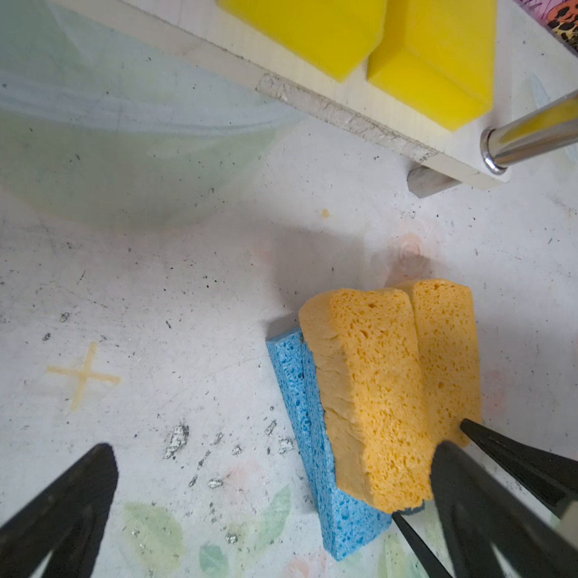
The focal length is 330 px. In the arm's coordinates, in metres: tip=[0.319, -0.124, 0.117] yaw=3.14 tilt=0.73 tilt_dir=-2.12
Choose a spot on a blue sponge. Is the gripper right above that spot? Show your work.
Blue sponge: pixel (353, 522)
Where the gripper would land: (196, 397)
Offset right in the picture ≈ 0.087 m
Offset up in the picture ≈ -0.069 m
Picture right, in the arm's axes = (cos(yaw), sin(yaw)) = (cos(3.14), sin(3.14)) = (-1.000, 0.002)
Picture up, in the arm's axes = (-sin(yaw), cos(yaw)) = (-0.002, -1.000)
Move = offset right · picture right + offset up · picture up = 0.087 · (-1.000, 0.002) + (-0.069) · (-0.002, -1.000) = (-0.087, 0.069) m
Target = tip + move = (0.319, -0.124) + (-0.087, 0.069) = (0.232, -0.055) m
Distance to move = √((-0.087)² + 0.069²) = 0.111 m
Lined up (within 0.02 m)? 0.111 ≥ 0.02, so no
